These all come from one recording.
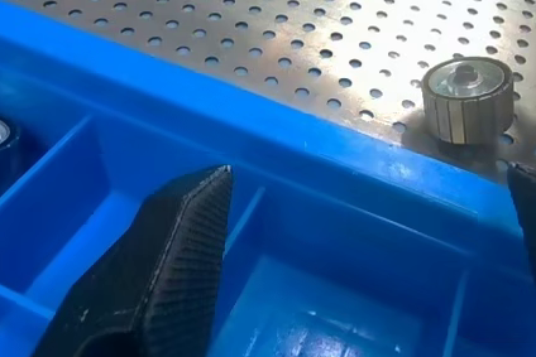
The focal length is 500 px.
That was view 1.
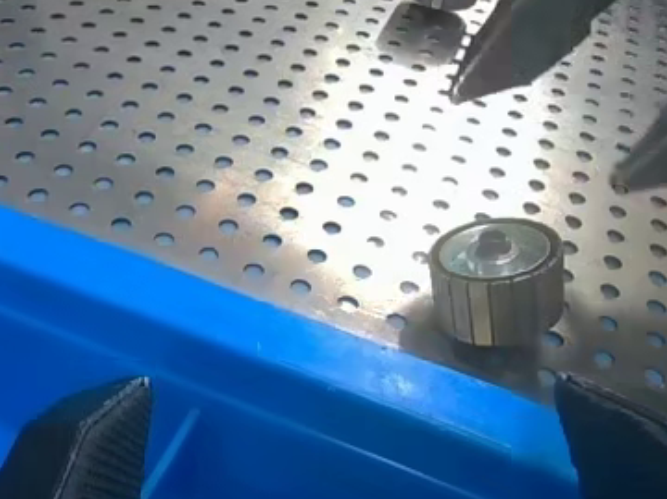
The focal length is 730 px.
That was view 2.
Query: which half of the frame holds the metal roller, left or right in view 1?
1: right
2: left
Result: 1
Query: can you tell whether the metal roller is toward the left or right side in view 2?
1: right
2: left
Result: 1
